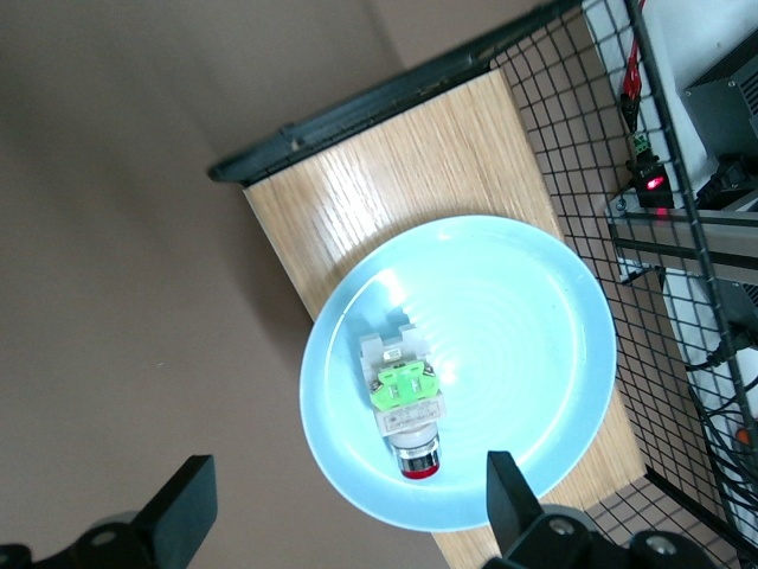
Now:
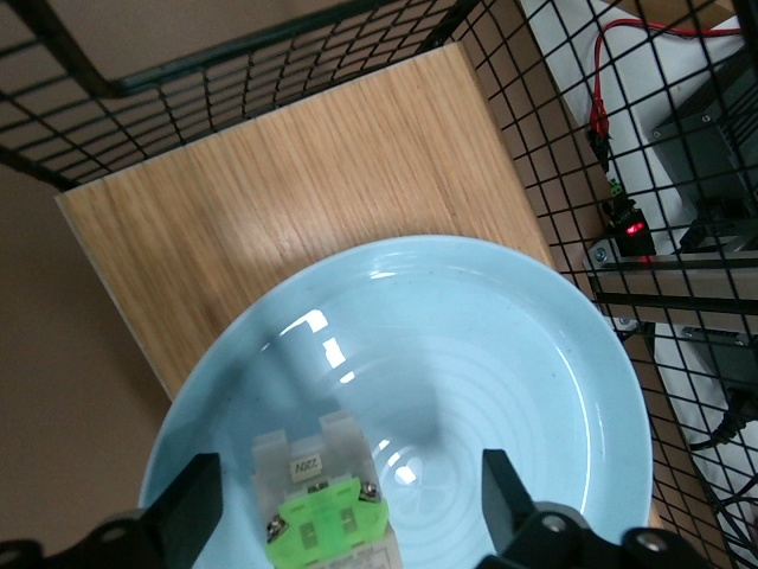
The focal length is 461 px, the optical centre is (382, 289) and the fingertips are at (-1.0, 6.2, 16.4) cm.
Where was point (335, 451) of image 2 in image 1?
[409, 346]
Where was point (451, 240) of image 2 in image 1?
[486, 217]
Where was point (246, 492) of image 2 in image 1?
[358, 366]
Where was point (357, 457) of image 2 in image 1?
[421, 351]
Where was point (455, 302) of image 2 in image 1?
[487, 256]
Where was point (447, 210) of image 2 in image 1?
[485, 192]
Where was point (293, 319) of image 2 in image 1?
[383, 267]
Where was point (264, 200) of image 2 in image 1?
[365, 189]
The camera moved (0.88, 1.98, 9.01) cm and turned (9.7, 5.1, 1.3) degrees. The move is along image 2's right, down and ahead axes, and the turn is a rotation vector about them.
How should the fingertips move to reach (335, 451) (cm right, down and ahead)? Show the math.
Match in image 1: (409, 346)
Lens distortion: small
Corrected for the turn = (409, 346) rotated by (-9.7, -5.1, -1.3) degrees = (370, 427)
Disparity in x = 370 - 335 = 35 px
Pixels from centre = 370 - 382 = -12 px
Depth = (focal length × move right - pixels from centre × move ahead) / disparity = (461 × 0.88 - (-12) × 9.01) / 35 = (405.68 - (-108.12)) / 35 = 513.8 / 35 = 14.7 cm
Right of the camera = (x - centre x) × depth / focal length = (335 - 382) × 14.7 / 461 = -1.5 cm
Down from the camera = (y - centre y) × depth / focal length = (451 - 289) × 14.7 / 461 = 5.2 cm
From the fingertips = (right, down, depth) - fingertips = (-1.5, 5.2, 14.7) - (-1.0, 6.2, 16.4) = (-0.5, -1.0, -1.7) cm
Between the fingers? maybe
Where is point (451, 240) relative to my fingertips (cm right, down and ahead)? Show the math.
Match in image 1: (486, 217)
Lens distortion: small
Corrected for the turn = (486, 217) rotated by (-9.7, -5.1, -1.3) degrees = (442, 294)
Disparity in y = 294 - 240 = 54 px
Pixels from centre = 294 - 289 = 5 px
Depth = (focal length × move down - pixels from centre × move ahead) / disparity = (461 × 1.98 - 5 × 9.01) / 54 = (912.78 - 45.05) / 54 = 867.73 / 54 = 16.1 cm
Right of the camera = (x - centre x) × depth / focal length = (451 - 382) × 16.1 / 461 = 2.4 cm
Down from the camera = (y - centre y) × depth / focal length = (240 - 289) × 16.1 / 461 = -1.7 cm
From the fingertips = (right, down, depth) - fingertips = (2.4, -1.7, 16.1) - (-1.0, 6.2, 16.4) = (3.4, -7.9, -0.3) cm
Between the fingers? no
